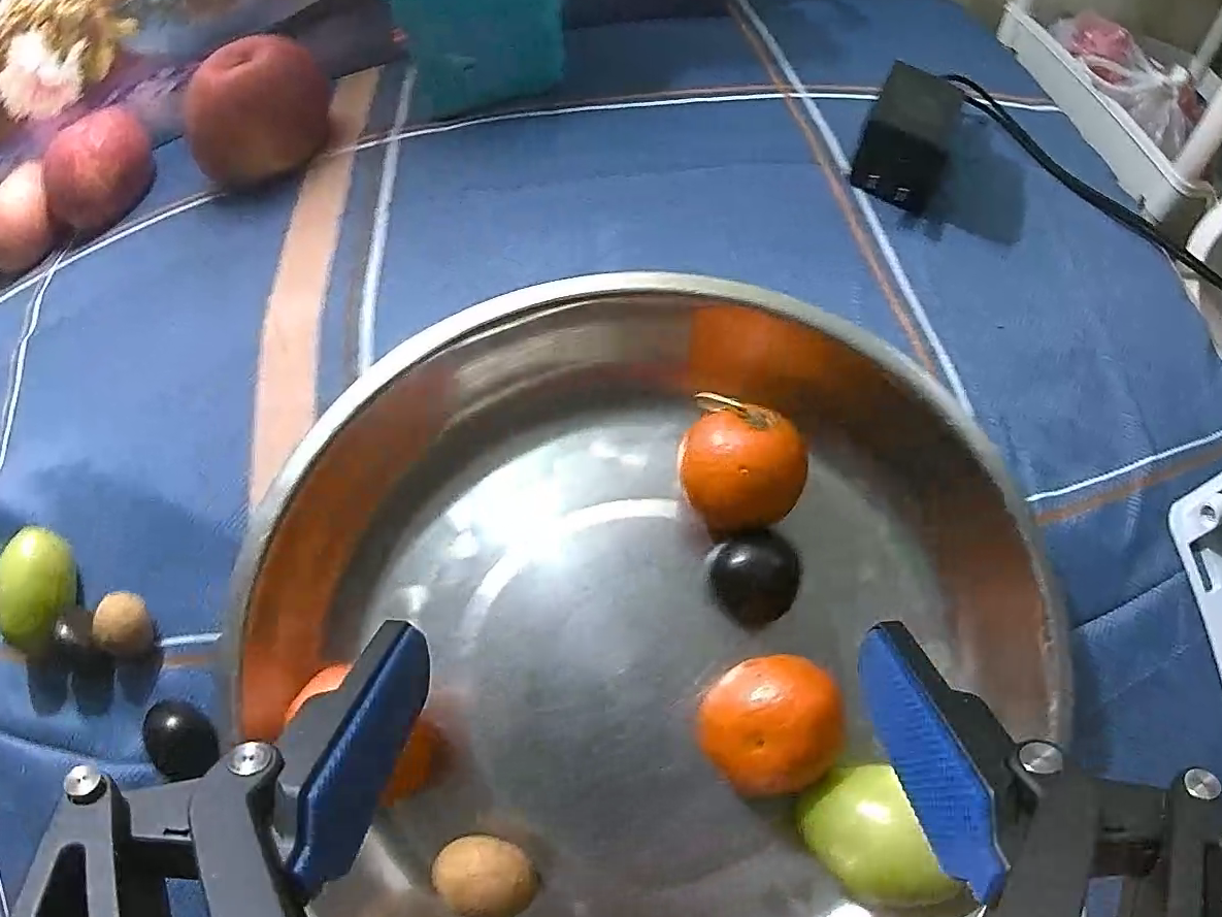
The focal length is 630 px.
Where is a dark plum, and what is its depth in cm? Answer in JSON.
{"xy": [754, 576], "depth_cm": 16.6}
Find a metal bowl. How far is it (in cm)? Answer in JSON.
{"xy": [394, 412], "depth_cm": 17.8}
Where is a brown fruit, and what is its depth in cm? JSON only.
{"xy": [486, 876], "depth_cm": 13.2}
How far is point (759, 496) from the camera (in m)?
0.17
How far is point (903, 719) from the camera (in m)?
0.09
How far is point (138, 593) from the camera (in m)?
0.18
